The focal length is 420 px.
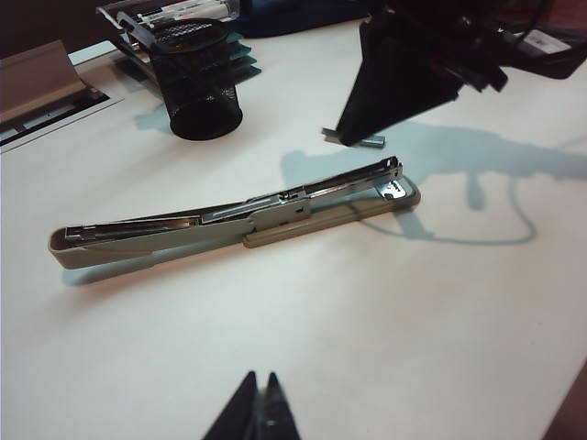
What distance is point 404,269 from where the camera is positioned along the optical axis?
12.45 inches

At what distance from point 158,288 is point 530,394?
0.850 feet

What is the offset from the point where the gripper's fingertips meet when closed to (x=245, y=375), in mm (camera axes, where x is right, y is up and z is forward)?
(-26, -60, 170)

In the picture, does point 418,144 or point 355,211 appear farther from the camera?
point 418,144

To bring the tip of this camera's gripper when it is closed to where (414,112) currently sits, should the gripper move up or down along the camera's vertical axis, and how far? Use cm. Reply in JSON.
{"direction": "up", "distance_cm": 11.5}

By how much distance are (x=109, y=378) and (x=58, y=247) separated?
0.323ft

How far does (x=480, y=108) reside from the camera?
0.47m

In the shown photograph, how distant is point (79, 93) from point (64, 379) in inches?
16.43

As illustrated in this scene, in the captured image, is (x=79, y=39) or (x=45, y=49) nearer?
(x=45, y=49)

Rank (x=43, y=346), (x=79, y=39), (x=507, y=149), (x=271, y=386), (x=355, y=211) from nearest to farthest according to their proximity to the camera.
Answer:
1. (x=271, y=386)
2. (x=43, y=346)
3. (x=355, y=211)
4. (x=507, y=149)
5. (x=79, y=39)

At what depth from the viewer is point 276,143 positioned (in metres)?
0.44

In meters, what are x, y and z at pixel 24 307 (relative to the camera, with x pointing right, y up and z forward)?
(-0.208, -0.065, 0.314)

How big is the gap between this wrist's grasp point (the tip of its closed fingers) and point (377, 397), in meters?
0.18

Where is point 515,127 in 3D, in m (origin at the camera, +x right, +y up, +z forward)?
(0.223, 0.097, 0.435)

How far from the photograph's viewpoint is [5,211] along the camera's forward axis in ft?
1.29

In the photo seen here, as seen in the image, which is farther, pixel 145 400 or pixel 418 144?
pixel 418 144

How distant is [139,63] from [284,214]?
33.4 cm

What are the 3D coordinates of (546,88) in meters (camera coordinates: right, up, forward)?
(0.285, 0.155, 0.487)

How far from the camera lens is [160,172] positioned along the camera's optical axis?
42.1cm

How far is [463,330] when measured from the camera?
278 millimetres

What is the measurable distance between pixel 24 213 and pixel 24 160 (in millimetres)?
94

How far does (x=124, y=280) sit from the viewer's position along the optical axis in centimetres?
32.5

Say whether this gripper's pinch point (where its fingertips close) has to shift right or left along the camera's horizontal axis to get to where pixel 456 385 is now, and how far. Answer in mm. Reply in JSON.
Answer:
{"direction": "right", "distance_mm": 103}

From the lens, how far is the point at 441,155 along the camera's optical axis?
41.1 centimetres

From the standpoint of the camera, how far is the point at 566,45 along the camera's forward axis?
1.704 feet

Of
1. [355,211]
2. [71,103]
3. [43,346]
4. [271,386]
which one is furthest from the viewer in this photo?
[71,103]

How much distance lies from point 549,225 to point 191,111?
1.203 ft
